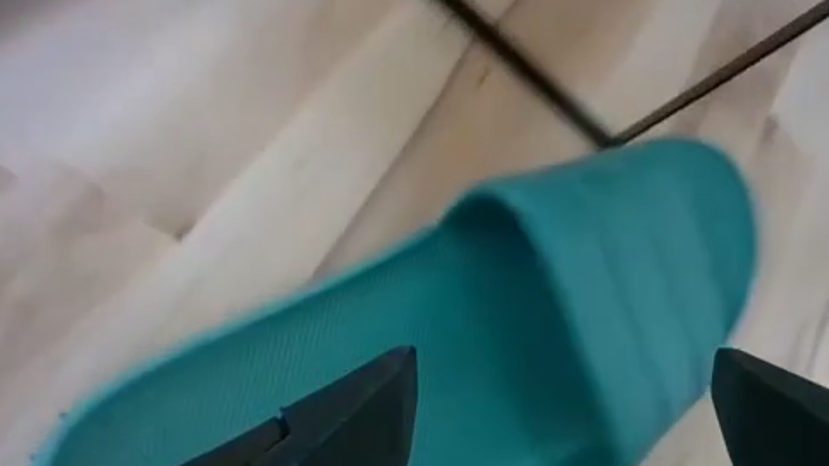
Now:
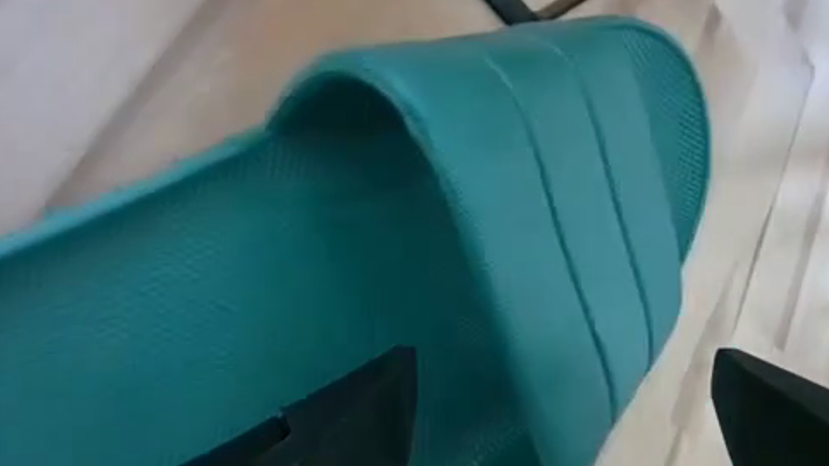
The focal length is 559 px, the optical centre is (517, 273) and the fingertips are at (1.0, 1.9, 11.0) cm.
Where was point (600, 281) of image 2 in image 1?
[653, 325]
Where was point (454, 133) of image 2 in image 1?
[554, 226]
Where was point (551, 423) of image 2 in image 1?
[613, 419]
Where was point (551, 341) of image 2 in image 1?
[616, 357]
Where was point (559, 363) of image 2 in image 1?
[622, 378]
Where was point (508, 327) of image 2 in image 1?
[584, 353]
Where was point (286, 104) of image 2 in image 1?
[454, 210]
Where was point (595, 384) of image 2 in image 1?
[651, 392]
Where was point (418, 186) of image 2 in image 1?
[533, 260]
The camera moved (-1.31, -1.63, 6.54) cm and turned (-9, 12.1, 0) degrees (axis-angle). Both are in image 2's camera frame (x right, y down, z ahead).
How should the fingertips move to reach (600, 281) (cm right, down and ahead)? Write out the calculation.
Match in image 1: (653, 325)
Lens distortion: small
Corrected for the turn = (653, 325) rotated by (9, -12.1, 0) degrees = (532, 236)
Parallax in x = 532 - 600 = -68 px
Pixels from centre = 532 - 517 = 15 px
Depth = (focal length * move right - pixels from centre * move ahead) / parallax = (559 * (-1.31) - 15 * 6.54) / (-68) = (-732.29 - 98.1) / (-68) = -830.39 / (-68) = 12.2 cm
Right of the camera = (x - centre x) * depth / focal length = (600 - 517) * 12.2 / 559 = 1.8 cm
Down from the camera = (y - centre y) * depth / focal length = (281 - 273) * 12.2 / 559 = 0.2 cm
Offset = (right, down, depth) - fingertips = (1.8, 0.2, 12.2) - (1.0, 1.9, 11.0) = (0.8, -1.7, 1.2) cm
Is that point where the fingertips would close? no
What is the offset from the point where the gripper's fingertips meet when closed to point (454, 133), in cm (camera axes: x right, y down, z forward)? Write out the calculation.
Match in image 1: (554, 226)
Lens distortion: small
Corrected for the turn = (554, 226) rotated by (9, -12.1, 0) degrees = (434, 135)
Parallax in x = 434 - 454 = -20 px
Pixels from centre = 434 - 517 = -83 px
Depth = (focal length * move right - pixels from centre * move ahead) / parallax = (559 * (-1.31) - (-83) * 6.54) / (-20) = (-732.29 - (-542.82)) / (-20) = -189.47 / (-20) = 9.5 cm
Right of the camera = (x - centre x) * depth / focal length = (454 - 517) * 9.5 / 559 = -1.1 cm
Down from the camera = (y - centre y) * depth / focal length = (133 - 273) * 9.5 / 559 = -2.4 cm
Offset = (right, down, depth) - fingertips = (-1.1, -2.4, 9.5) - (1.0, 1.9, 11.0) = (-2.1, -4.3, -1.5) cm
Is that point where the fingertips would close? no
